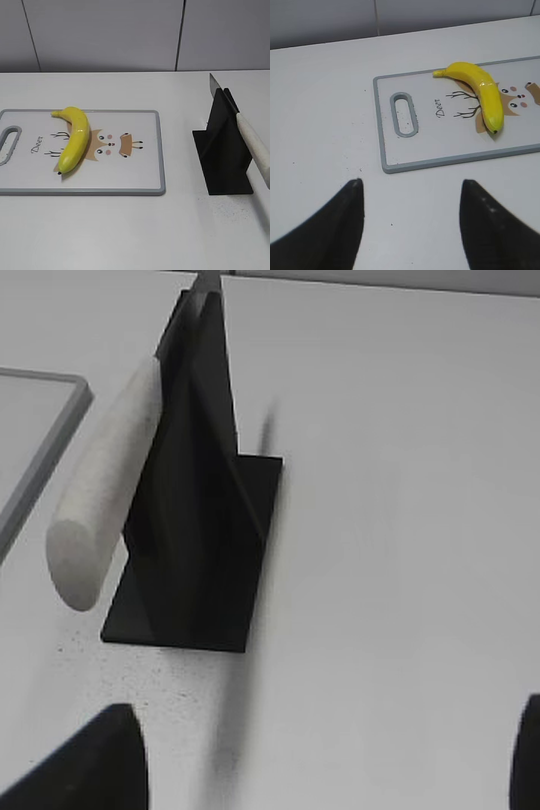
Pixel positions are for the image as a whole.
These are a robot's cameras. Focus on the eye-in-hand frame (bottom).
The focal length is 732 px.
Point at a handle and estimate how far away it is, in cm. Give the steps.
Position in the image: (99, 482)
Opposite edges: (71, 469), (136, 491)
Size in pixels = √((136 - 71)² + (491 - 469)²) = 69 px
Actual size ≈ 2.5 cm
Distance from the camera = focal length · actual size / size in pixels = 732 · 2.5 / 69 = 26.5 cm
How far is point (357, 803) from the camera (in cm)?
34.8
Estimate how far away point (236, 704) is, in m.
0.38
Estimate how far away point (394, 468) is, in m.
0.50
